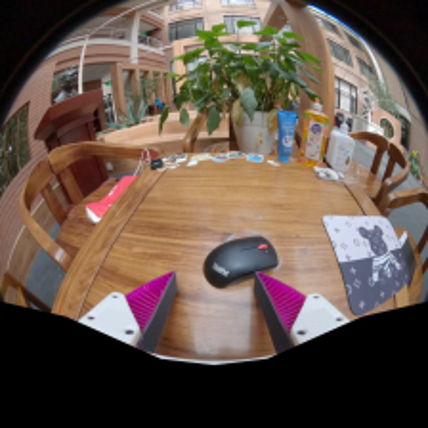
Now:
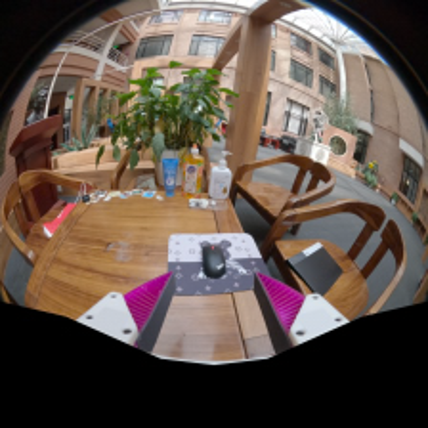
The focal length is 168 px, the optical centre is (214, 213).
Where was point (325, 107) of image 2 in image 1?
[370, 88]
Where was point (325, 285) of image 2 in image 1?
[411, 278]
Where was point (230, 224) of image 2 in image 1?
[368, 204]
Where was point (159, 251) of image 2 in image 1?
[319, 244]
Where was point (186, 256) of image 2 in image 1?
[354, 251]
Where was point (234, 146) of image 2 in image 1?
hidden
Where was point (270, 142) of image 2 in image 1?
hidden
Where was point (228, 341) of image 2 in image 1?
out of view
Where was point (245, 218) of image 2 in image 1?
hidden
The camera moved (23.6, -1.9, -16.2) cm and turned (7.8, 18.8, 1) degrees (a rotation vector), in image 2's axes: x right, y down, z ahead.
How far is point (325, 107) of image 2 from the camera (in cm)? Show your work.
Match in image 1: (370, 88)
Lens distortion: too large to triangulate
Depth ≈ 516.4 cm
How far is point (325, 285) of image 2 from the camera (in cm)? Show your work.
Match in image 1: (411, 278)
Lens distortion: too large to triangulate
Depth ≈ 53.9 cm
